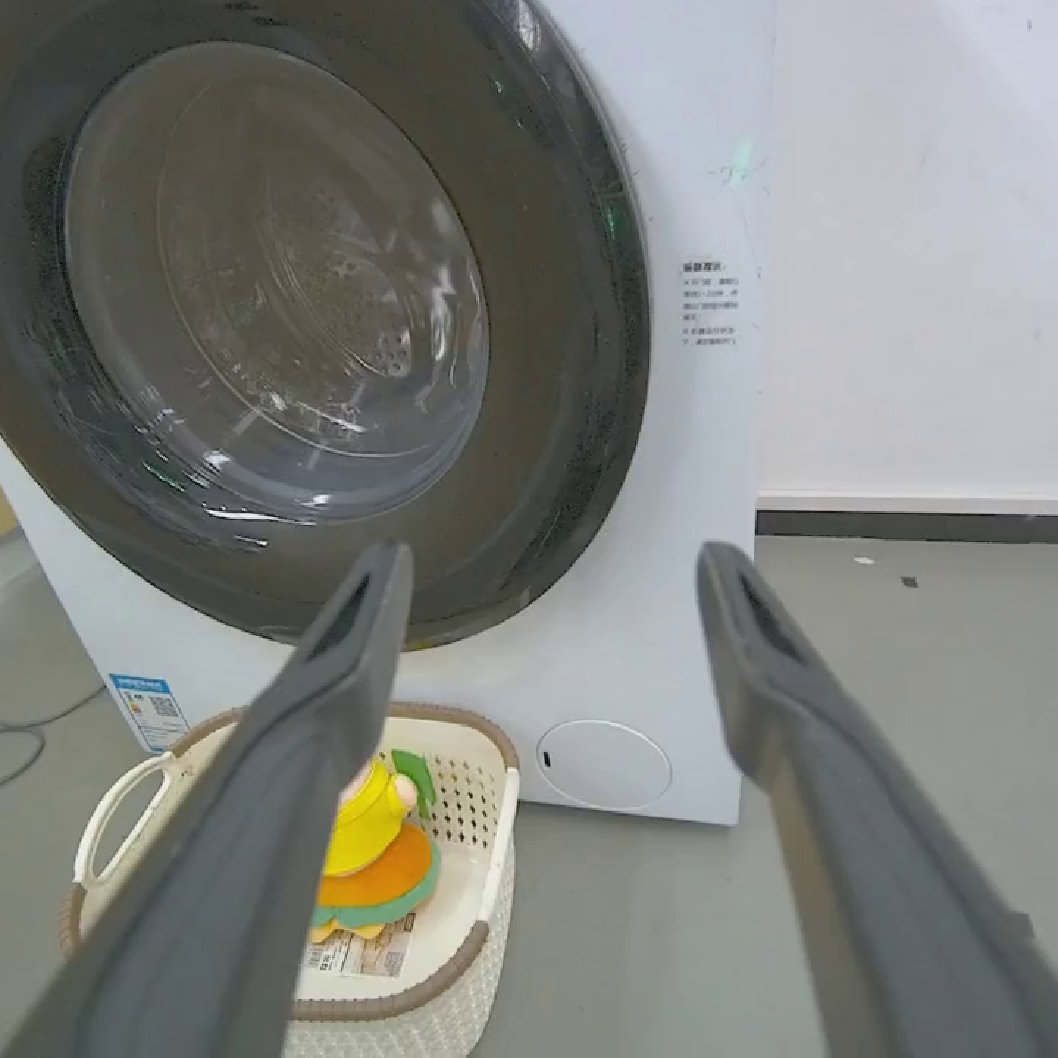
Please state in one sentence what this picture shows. The picture shows a gripper's two grey fingers in front of a white front-loading washing machine, with a basket containing a colourful toy on the floor before it.
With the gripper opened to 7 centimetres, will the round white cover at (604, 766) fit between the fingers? No.
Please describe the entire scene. A white front-loading washing machine with a large dark round door stands on a grey floor beside a pale wall. In front of it is a cream basket with brown trim that holds a colourful soft toy in yellow, orange and green. Two grey gripper fingers extend into the view from the lower edge.
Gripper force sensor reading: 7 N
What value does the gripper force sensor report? 7 N
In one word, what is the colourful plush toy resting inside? Basket
